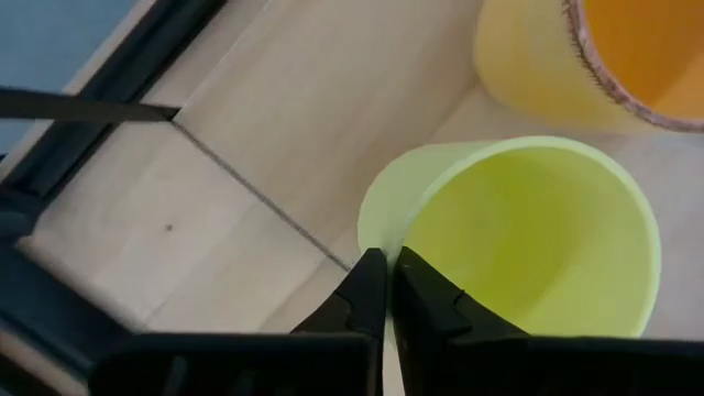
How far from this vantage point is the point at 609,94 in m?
0.098

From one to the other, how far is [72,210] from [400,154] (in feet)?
0.729

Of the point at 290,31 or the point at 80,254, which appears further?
the point at 80,254

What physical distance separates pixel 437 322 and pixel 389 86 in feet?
0.508

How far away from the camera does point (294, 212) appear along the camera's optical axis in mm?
202

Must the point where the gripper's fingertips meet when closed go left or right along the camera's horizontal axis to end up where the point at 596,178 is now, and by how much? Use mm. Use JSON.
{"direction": "right", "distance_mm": 70}

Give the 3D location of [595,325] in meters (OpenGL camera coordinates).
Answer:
(0.085, -0.044, -0.124)

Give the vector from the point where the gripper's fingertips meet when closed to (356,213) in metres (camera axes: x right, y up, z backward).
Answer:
(-0.009, 0.012, -0.094)

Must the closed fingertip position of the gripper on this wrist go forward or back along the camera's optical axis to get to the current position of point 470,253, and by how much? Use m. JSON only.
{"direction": "forward", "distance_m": 0.063}

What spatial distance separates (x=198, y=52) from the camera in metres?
0.222

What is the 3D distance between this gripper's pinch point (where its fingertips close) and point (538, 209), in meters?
0.080

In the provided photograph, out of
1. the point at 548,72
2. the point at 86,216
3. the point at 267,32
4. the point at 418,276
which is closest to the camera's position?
the point at 418,276

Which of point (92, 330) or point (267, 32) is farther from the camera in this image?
point (92, 330)

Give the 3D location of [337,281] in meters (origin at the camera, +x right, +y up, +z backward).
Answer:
(-0.013, -0.057, -0.257)

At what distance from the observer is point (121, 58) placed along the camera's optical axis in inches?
8.24

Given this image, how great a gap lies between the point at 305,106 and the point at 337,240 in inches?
3.03

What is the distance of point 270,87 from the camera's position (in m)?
0.190

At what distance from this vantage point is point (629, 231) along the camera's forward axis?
4.70 inches

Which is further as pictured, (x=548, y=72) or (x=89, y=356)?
(x=89, y=356)

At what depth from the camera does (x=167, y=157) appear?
0.235 meters

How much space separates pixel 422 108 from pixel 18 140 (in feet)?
0.801

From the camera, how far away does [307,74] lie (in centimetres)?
19.0

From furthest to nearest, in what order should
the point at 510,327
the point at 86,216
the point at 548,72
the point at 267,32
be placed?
the point at 86,216, the point at 267,32, the point at 548,72, the point at 510,327

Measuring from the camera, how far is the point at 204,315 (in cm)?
25.5

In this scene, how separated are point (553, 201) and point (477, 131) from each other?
0.232 ft

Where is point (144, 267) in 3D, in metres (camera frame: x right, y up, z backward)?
(-0.147, -0.046, -0.247)

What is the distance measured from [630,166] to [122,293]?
0.373m
